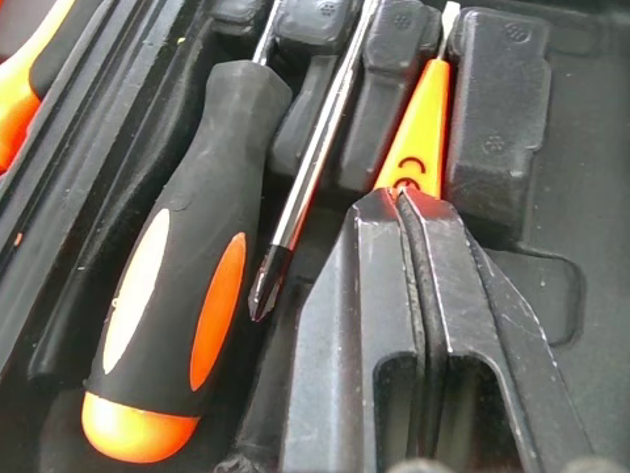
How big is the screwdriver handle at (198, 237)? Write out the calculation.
Real span ≈ 8.3 cm
Endpoints: (123, 459), (257, 65)
Span in the image = √((257 − 123)² + (459 − 65)²) = 416 px
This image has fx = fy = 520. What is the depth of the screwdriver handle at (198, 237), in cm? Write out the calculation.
Depth = focal length × real span ÷ span in the image = 520 × 8.3 ÷ 416 = 10.4 cm
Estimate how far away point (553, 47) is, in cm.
13.8
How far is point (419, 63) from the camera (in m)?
0.120
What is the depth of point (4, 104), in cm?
11.5
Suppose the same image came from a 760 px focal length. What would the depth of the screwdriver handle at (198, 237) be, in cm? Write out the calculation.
Depth = focal length × real span ÷ span in the image = 760 × 8.3 ÷ 416 = 15.2 cm
